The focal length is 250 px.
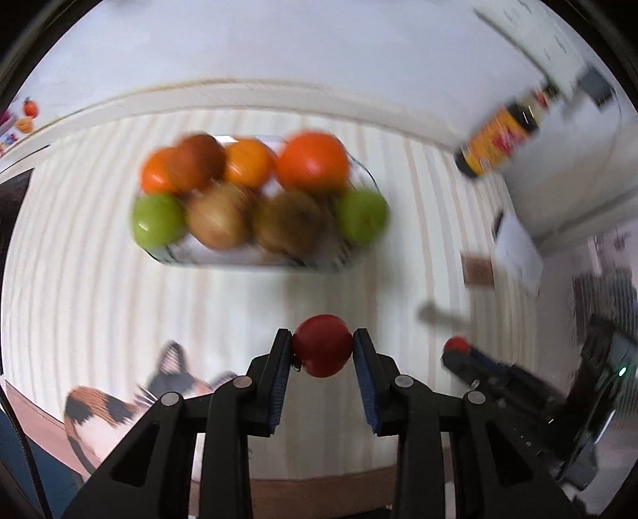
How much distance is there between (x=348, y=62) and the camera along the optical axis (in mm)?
229

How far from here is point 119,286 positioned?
203 mm

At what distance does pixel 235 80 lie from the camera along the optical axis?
247mm

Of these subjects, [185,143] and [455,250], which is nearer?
[185,143]

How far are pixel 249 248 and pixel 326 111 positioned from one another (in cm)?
23.8

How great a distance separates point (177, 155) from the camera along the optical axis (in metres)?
0.161

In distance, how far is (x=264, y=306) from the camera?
236 millimetres

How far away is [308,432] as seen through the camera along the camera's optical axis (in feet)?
0.701

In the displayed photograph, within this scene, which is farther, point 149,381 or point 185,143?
point 149,381

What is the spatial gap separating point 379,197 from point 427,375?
211mm

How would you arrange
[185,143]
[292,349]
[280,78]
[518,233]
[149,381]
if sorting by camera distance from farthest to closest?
1. [518,233]
2. [280,78]
3. [149,381]
4. [185,143]
5. [292,349]

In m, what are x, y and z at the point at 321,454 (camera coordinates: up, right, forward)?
(-0.196, 0.001, 0.210)

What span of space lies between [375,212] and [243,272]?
0.141m

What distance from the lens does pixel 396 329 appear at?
0.260 meters

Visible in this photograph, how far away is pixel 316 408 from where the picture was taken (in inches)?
8.74

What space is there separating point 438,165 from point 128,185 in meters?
0.457

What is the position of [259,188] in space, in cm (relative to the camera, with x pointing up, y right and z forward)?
(8.3, -6.1, 23.1)
